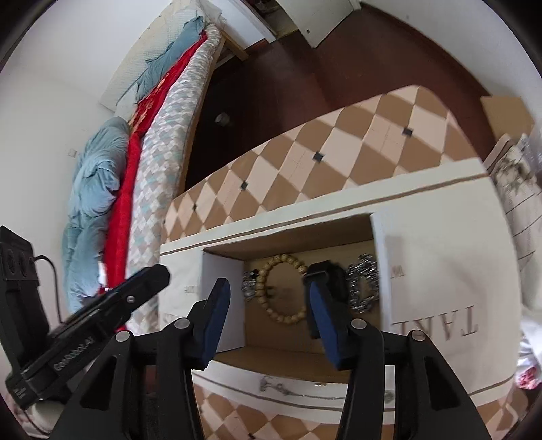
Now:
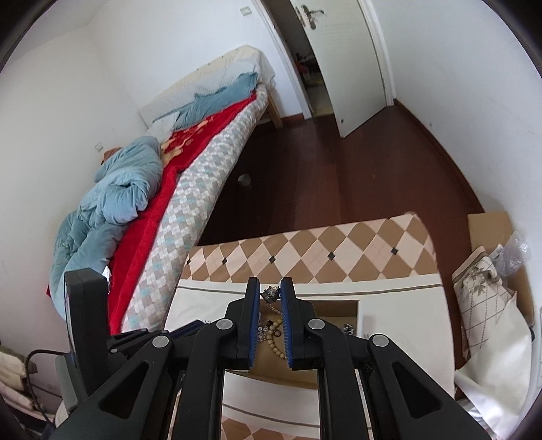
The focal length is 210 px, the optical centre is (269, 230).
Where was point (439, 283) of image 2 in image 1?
[484, 173]
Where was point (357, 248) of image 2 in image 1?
[353, 138]
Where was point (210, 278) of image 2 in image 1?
[185, 233]
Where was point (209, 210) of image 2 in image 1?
[180, 158]
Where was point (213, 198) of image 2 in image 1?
[182, 144]
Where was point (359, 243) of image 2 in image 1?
[354, 130]
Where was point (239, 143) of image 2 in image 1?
[199, 82]
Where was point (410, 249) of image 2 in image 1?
[428, 128]
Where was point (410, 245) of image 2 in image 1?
[428, 122]
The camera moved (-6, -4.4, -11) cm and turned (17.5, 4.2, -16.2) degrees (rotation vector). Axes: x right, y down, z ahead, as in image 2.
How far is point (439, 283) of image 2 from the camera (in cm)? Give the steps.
Match in image 1: (484, 173)
Lens distortion: too large to triangulate
Depth ≈ 25.4 cm
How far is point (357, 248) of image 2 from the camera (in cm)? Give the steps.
Match in image 1: (353, 138)
Lens distortion: too large to triangulate
Depth ≈ 36.2 cm
